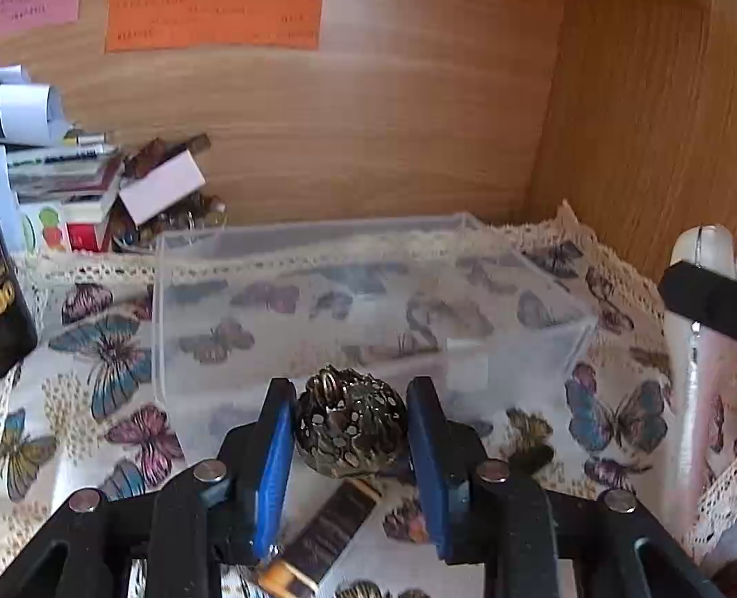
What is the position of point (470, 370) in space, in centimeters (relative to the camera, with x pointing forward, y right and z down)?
(22.2, 5.5, 3.9)

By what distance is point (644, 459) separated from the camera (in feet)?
0.754

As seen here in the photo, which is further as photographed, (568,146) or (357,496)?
(568,146)

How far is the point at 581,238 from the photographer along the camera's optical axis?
18.22 inches

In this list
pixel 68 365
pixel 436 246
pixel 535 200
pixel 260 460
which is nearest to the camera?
pixel 260 460

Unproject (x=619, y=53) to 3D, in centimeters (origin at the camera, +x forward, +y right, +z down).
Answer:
(36.2, 28.9, -27.4)

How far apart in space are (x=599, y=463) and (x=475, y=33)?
0.442 m

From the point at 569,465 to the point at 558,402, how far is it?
57mm

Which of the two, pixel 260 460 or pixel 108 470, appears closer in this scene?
pixel 260 460

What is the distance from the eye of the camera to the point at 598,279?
0.442m

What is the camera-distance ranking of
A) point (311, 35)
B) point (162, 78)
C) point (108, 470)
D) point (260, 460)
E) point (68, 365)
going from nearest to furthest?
point (260, 460)
point (108, 470)
point (68, 365)
point (162, 78)
point (311, 35)

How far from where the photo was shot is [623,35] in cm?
34.8

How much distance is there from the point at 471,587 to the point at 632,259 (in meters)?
0.389

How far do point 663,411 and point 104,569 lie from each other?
333 mm

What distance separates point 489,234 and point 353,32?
0.794 feet

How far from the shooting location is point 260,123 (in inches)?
15.31

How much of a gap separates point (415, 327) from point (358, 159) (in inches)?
8.36

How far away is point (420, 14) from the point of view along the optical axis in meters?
0.374

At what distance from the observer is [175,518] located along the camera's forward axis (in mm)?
62

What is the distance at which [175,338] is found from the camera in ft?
0.942

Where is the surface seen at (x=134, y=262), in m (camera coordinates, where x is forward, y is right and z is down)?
(0.304, -0.187, -0.028)

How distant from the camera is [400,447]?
0.112 metres

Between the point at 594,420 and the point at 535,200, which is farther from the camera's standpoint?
the point at 535,200
